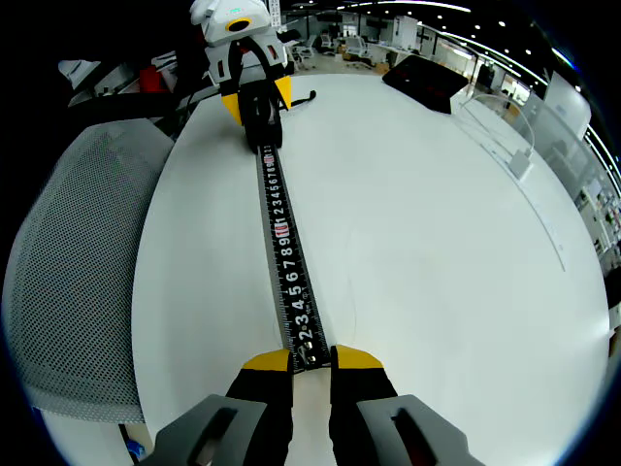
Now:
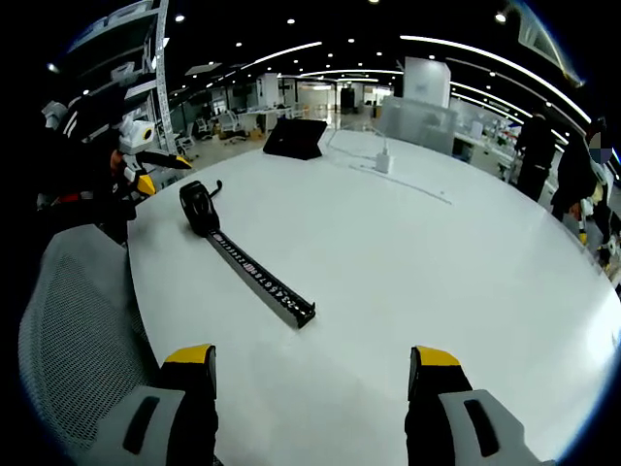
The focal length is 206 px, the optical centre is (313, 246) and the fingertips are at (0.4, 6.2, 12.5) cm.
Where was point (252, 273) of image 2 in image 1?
[276, 225]
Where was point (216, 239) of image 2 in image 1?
[265, 161]
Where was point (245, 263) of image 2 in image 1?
[278, 208]
